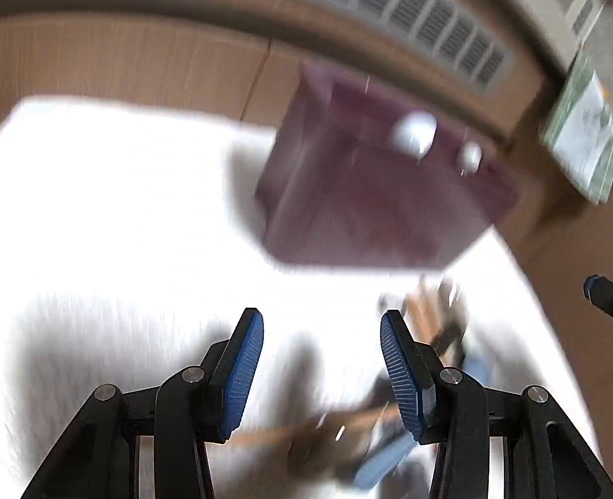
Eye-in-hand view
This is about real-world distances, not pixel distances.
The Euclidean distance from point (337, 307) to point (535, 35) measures 42.7 centimeters.
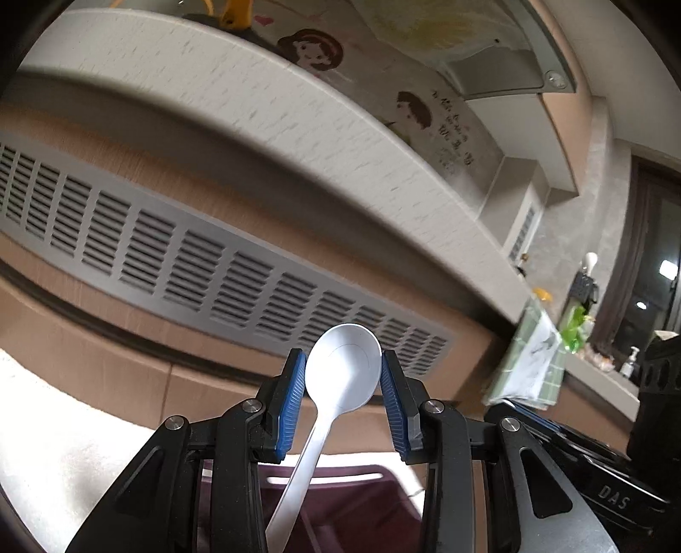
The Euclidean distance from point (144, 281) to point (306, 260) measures 12.0 centimeters.
